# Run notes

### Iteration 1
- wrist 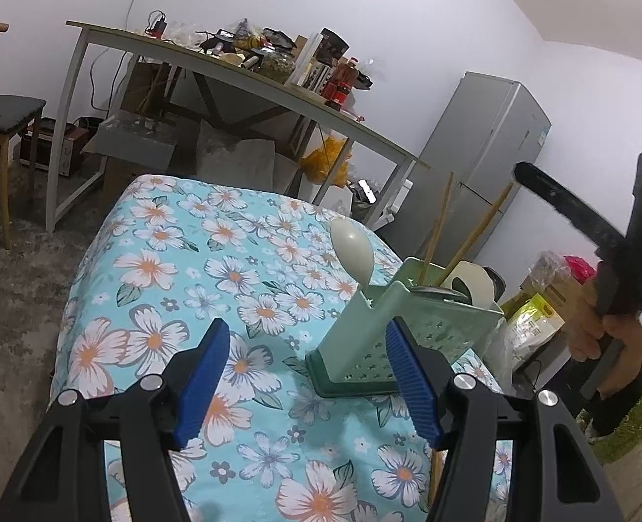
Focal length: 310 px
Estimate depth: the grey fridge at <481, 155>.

Roughly 1.773 metres.

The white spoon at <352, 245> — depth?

Roughly 0.253 metres.

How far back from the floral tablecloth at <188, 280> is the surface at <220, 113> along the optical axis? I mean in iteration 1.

Roughly 1.243 metres.


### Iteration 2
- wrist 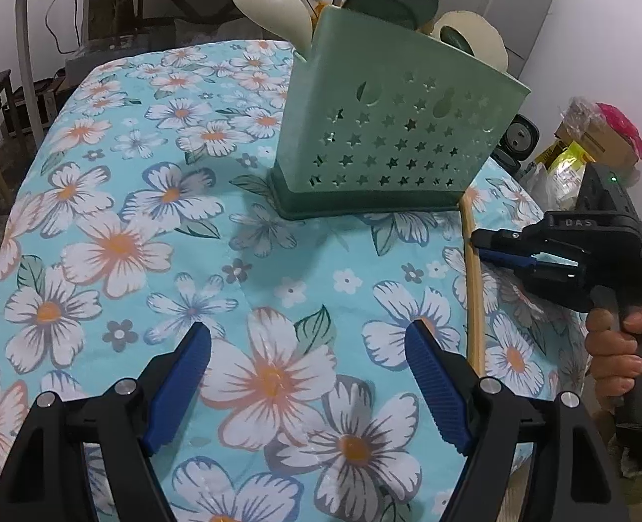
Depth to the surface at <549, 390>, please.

Roughly 0.167 metres.

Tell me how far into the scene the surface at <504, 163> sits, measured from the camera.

Roughly 1.439 metres.

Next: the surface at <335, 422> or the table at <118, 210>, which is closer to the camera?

The surface at <335, 422>.

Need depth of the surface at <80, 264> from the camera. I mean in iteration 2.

Roughly 0.135 metres.

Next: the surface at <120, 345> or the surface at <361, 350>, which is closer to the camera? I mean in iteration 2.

The surface at <120, 345>.

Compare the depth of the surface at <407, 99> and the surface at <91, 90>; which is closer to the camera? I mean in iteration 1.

The surface at <91, 90>.

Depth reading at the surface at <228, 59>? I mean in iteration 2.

Roughly 0.373 metres.

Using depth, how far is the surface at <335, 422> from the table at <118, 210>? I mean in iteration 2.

Roughly 0.180 metres.

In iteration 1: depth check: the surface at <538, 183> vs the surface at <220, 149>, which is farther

The surface at <220, 149>.

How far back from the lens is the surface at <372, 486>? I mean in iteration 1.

Roughly 0.206 metres.

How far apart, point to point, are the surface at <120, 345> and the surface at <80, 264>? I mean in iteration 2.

Roughly 0.059 metres.

